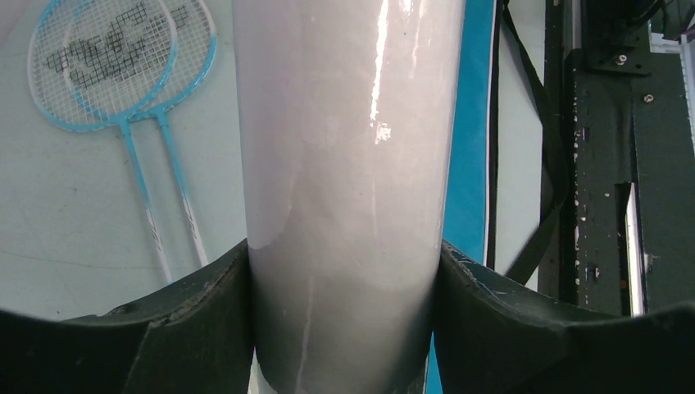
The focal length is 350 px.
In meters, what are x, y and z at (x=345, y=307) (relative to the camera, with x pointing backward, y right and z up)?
(-0.093, -0.001, -0.029)

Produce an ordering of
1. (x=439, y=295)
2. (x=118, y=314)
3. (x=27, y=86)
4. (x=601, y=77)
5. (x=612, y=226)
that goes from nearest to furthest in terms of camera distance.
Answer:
(x=118, y=314)
(x=439, y=295)
(x=612, y=226)
(x=601, y=77)
(x=27, y=86)

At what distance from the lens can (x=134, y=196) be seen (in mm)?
388

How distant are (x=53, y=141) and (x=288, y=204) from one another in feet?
1.56

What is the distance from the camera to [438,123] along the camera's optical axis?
90 millimetres

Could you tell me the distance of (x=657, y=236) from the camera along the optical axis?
342 millimetres

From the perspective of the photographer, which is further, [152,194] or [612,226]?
[152,194]

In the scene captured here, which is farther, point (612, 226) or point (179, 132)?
point (179, 132)

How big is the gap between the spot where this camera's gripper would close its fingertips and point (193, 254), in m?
0.27

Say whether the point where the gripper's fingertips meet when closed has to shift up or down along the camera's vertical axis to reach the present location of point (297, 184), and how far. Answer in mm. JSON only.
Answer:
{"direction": "up", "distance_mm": 21}

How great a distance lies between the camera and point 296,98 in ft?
0.27

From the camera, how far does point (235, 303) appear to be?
0.10 metres

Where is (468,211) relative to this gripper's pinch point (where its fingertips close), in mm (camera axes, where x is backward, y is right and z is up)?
(-197, 119, 5)

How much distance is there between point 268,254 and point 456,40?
0.07 meters

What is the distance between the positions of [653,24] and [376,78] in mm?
539

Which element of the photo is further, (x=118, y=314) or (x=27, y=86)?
(x=27, y=86)

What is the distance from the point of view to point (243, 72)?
9.1 cm

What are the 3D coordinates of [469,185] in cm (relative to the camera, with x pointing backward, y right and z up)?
(-35.6, 12.1, 1.3)

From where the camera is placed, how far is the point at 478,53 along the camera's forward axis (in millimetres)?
406

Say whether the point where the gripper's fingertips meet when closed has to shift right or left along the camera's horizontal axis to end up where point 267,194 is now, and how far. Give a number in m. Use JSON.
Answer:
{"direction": "left", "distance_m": 0.020}

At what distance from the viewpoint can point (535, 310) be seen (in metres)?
0.07

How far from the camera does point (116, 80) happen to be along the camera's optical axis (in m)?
0.43

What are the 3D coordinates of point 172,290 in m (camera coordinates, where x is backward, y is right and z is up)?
(-0.087, -0.044, -0.023)

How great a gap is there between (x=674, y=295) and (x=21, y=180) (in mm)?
692

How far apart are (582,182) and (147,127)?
0.49 meters

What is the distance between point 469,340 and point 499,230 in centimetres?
29.1

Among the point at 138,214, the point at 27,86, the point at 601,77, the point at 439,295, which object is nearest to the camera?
the point at 439,295
